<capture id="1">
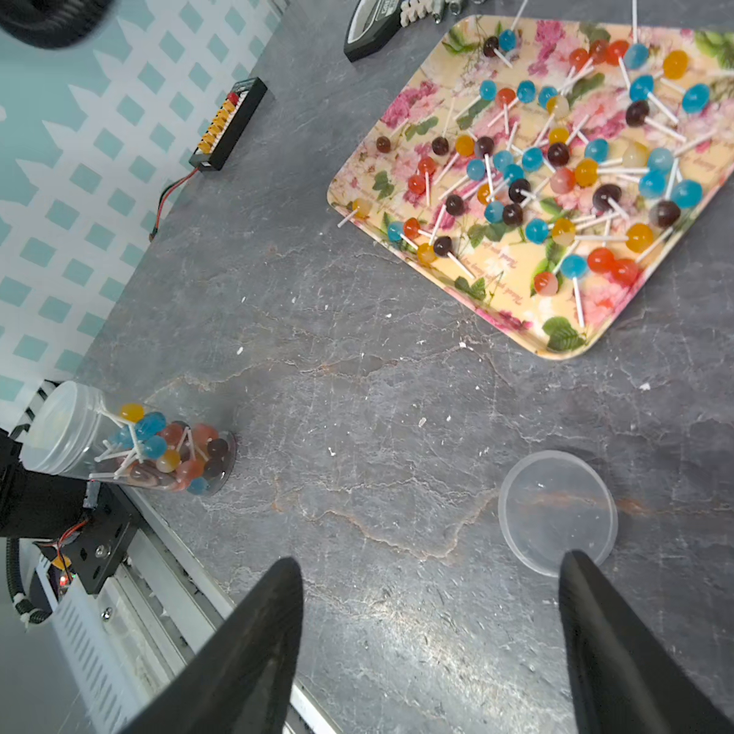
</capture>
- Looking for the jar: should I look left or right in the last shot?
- Left.
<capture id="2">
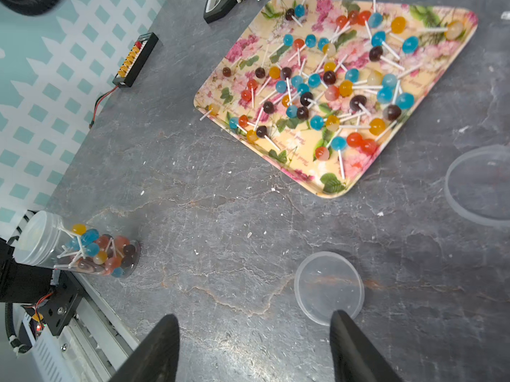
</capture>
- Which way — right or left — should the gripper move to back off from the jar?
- Right.
